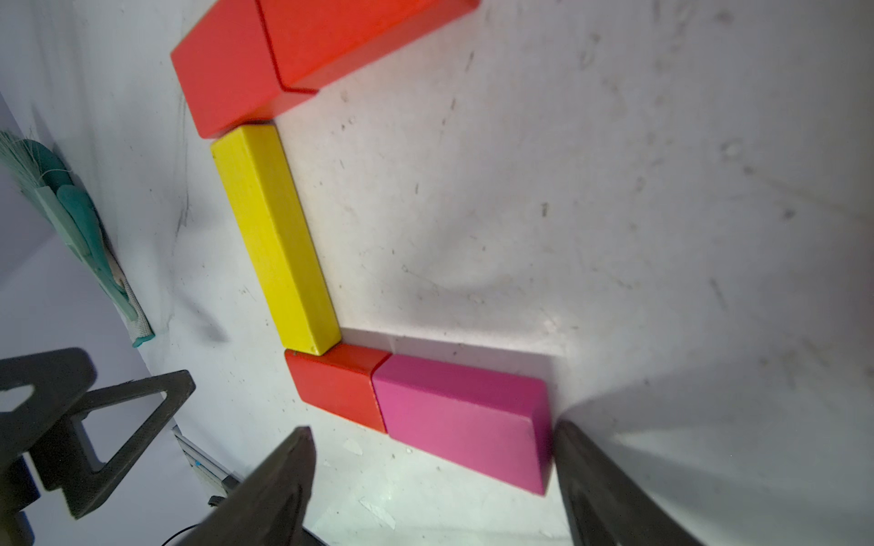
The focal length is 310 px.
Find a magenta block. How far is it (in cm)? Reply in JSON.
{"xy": [471, 416], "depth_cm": 9.4}
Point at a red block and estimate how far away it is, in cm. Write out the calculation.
Location: (332, 378)
Edge pixels: (331, 412), (344, 344)
Apparent size = √((344 - 331)² + (412 - 344)²) = 69 px
Physical size ≈ 3.1 cm
Distance from the camera = focal length · physical size / apparent size = 310 · 3.1 / 69 = 13.9 cm
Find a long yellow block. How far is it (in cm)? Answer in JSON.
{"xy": [247, 152], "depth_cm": 11.1}
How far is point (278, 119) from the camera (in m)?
0.12
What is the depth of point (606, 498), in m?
0.07
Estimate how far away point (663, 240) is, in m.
0.07
